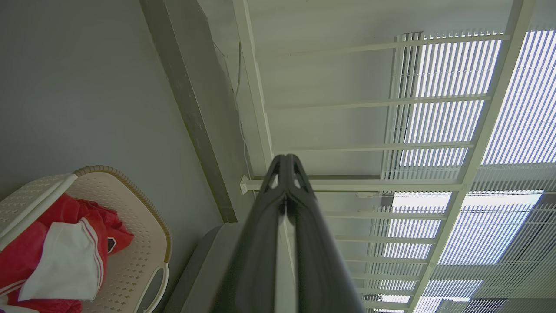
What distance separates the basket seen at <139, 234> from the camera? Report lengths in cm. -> Depth: 45 cm.
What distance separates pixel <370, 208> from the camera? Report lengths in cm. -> Depth: 103 cm.
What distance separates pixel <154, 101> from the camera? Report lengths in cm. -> Depth: 59 cm.
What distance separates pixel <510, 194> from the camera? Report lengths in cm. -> Depth: 96 cm.
